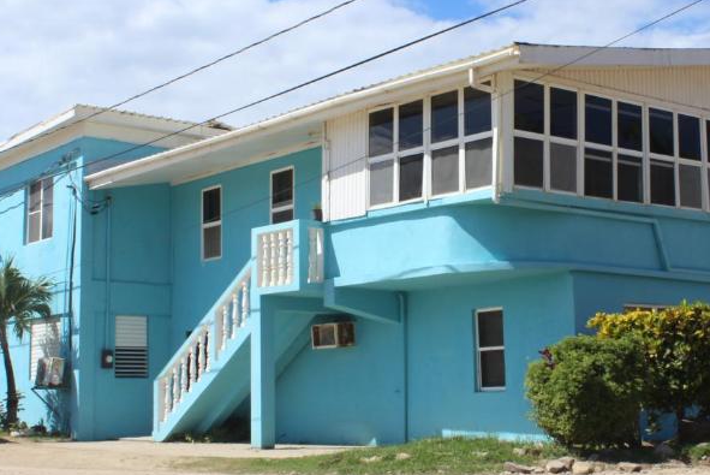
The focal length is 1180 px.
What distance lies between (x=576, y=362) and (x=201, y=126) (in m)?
13.0

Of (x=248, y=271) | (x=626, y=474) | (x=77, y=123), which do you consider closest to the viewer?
(x=626, y=474)

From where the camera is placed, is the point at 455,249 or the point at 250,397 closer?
the point at 455,249

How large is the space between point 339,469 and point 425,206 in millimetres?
4054

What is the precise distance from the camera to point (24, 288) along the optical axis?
2382 cm

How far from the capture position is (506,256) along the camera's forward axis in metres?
16.2

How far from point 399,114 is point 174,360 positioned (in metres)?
6.55

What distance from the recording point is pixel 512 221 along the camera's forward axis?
16319 mm

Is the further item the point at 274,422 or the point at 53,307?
the point at 53,307

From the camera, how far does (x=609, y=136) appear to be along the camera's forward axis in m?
17.5

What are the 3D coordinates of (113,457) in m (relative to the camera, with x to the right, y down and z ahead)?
(-3.74, 3.41, 18.60)

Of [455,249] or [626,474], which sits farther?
[455,249]

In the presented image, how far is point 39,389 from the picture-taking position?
2458cm

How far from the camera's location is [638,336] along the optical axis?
15.0 meters

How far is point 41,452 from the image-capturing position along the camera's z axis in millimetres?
19898

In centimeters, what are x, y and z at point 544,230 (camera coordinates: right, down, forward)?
(269, -10, 1652)

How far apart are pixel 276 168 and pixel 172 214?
3.91 meters

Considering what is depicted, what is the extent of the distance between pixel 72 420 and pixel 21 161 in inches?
247

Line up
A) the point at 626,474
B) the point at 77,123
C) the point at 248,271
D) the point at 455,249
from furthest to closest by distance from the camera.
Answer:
the point at 77,123 > the point at 248,271 > the point at 455,249 > the point at 626,474

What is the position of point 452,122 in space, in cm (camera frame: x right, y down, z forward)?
(141, -167, 1700)

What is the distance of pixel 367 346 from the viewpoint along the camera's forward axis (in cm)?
1956

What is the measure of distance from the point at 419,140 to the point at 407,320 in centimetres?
310

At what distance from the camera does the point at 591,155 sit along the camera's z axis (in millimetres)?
17254
